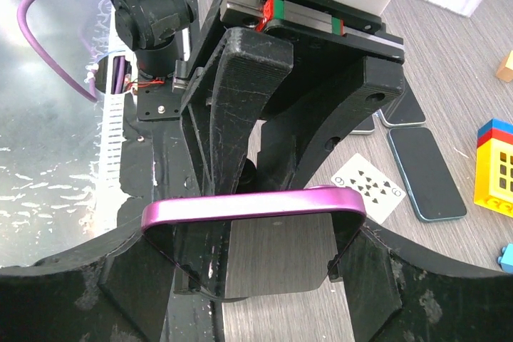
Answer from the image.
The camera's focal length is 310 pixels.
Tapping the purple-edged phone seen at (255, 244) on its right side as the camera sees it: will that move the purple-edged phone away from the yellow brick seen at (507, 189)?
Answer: Yes.
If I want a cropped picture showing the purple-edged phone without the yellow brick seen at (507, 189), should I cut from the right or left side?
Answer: Right.
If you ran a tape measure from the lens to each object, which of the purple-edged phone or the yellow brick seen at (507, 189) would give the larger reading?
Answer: The yellow brick.
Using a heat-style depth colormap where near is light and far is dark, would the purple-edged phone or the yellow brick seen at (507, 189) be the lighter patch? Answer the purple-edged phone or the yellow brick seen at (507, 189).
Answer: The purple-edged phone.
